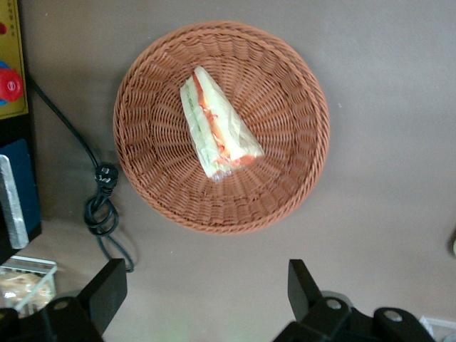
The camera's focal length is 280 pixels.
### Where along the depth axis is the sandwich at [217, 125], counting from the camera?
12.6 inches.

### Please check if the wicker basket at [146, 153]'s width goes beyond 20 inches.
No.

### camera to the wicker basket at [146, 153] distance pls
16.7 inches.

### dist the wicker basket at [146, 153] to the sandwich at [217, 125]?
6.2 inches.

